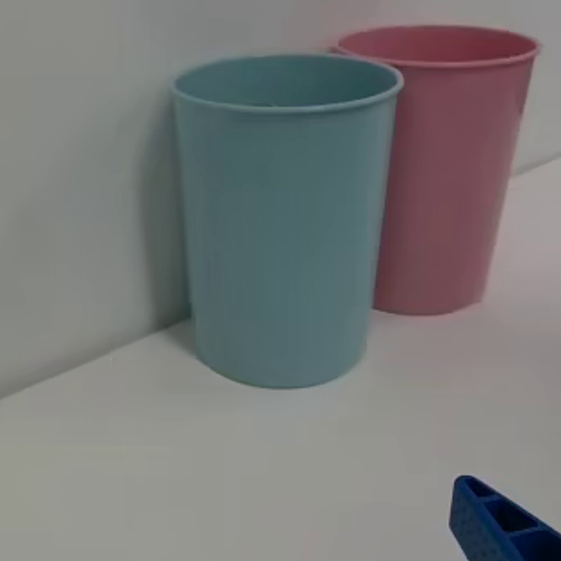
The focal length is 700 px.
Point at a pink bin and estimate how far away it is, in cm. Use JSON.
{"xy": [446, 168], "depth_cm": 55.7}
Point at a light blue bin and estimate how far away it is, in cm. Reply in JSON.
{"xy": [284, 219], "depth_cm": 47.9}
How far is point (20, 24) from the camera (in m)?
0.462
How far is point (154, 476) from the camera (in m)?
0.481
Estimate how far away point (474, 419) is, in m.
0.511
